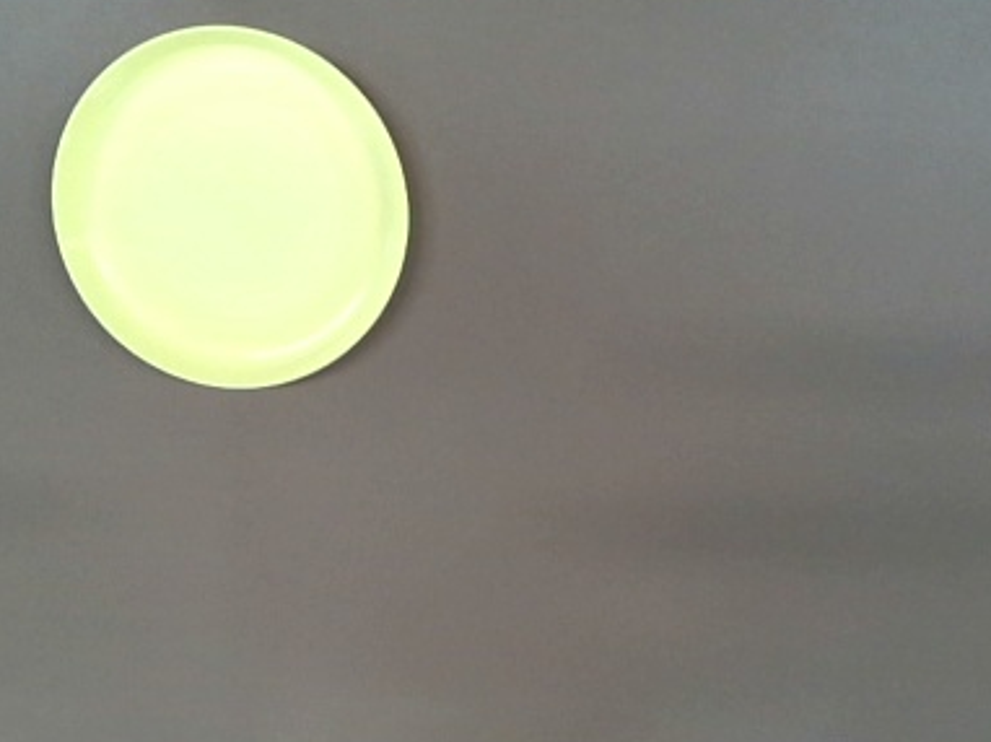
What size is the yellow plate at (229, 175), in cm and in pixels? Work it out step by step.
Actual span ~ 18.6 cm
Edges: (229, 27), (229, 385)
Span in the image = 385 - 27 = 358 px
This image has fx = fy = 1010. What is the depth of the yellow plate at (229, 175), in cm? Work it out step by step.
Depth = focal length * actual span / span in the image = 1010 * 18.6 / 358 = 52.5 cm
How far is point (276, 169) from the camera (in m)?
0.530
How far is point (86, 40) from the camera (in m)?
0.511
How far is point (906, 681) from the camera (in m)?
0.637
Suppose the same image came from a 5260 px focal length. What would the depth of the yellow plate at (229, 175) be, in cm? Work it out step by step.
Depth = focal length * actual span / span in the image = 5260 * 18.6 / 358 = 273.3 cm
